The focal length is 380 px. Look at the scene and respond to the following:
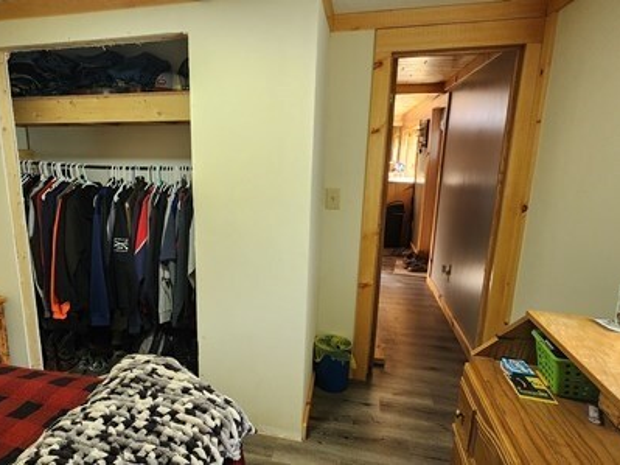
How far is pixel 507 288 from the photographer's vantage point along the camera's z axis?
8.25ft

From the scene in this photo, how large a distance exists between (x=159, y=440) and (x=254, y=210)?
1.10m

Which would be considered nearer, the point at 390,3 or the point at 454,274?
the point at 390,3

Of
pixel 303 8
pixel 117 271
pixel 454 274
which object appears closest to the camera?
pixel 303 8

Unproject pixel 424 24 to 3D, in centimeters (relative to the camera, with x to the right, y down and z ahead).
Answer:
(60, -114, 224)

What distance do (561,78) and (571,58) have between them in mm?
100

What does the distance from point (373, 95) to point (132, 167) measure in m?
1.59

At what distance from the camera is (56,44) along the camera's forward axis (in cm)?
173

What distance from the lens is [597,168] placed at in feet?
5.78

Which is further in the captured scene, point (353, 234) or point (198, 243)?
point (353, 234)

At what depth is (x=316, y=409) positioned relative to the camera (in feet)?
7.78

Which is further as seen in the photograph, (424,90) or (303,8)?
(424,90)

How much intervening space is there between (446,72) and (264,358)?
10.7 ft

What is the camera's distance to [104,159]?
2.56 metres

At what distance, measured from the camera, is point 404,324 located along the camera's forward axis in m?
3.73

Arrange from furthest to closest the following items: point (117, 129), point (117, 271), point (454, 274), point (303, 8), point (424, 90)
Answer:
point (424, 90)
point (454, 274)
point (117, 129)
point (117, 271)
point (303, 8)

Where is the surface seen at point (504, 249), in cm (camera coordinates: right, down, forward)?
(109, 10, 248)

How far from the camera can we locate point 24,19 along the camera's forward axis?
1707 millimetres

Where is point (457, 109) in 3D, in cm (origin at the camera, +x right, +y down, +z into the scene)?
(134, -116, 394)

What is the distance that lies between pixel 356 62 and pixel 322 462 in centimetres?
218

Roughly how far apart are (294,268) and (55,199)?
5.00 feet

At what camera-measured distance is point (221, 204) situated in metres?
1.83

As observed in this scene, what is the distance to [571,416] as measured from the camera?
1.27m
